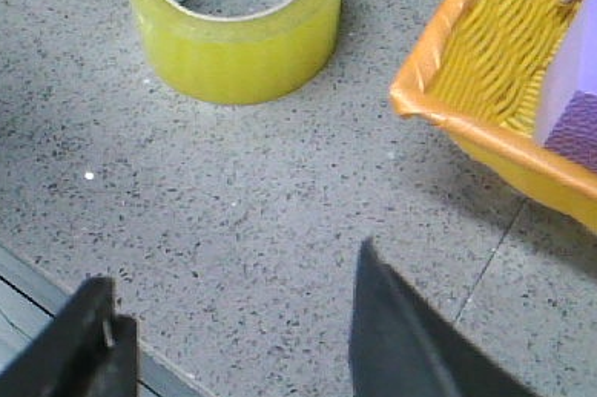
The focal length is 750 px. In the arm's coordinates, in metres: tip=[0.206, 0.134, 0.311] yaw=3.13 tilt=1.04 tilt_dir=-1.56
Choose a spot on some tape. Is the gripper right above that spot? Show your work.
Tape: at (226, 60)
Where the gripper would land: below the picture
Gap right in the picture ≈ -0.011 m
Gap up in the picture ≈ 0.201 m
Picture right, in the arm's axes = (cos(yaw), sin(yaw)) = (cos(3.13), sin(3.13)) = (-1.000, 0.012)
Picture up, in the arm's axes = (-sin(yaw), cos(yaw)) = (-0.012, -1.000)
Move = gap right × picture right + gap up × picture up = -0.011 × (-1.000, 0.012) + 0.201 × (-0.012, -1.000) = (0.009, -0.201) m
Goal = tip + move = (0.206, 0.134) + (0.009, -0.201) = (0.215, -0.067) m
Distance to move = √(0.009² + (-0.201)²) = 0.201 m
Lined up (within 0.02 m)? 0.201 ≥ 0.02, so no
